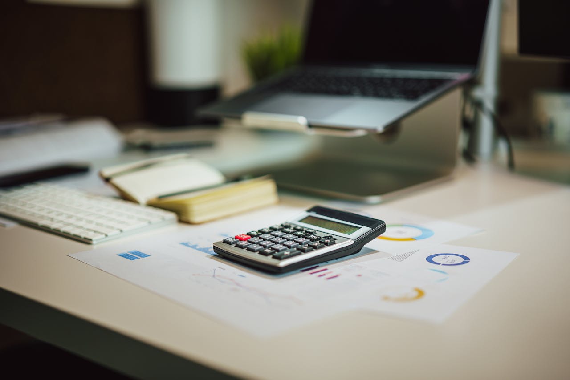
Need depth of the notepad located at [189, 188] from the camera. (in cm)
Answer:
The notepad located at [189, 188] appears at a camera distance of 89.5 cm.
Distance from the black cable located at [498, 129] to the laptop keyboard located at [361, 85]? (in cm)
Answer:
The segment joining the laptop keyboard located at [361, 85] and the black cable located at [498, 129] has a length of 19.3 cm.
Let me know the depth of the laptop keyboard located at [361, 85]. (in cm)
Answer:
The z-distance from the camera to the laptop keyboard located at [361, 85] is 102.4 cm.
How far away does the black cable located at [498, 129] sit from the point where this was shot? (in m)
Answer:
Relative to the camera, the black cable located at [498, 129] sits at a depth of 1.070 m.
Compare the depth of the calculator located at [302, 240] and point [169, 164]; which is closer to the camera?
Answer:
Looking at the calculator located at [302, 240] and point [169, 164], the camera sits closer to the calculator located at [302, 240].
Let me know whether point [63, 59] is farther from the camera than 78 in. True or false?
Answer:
False.
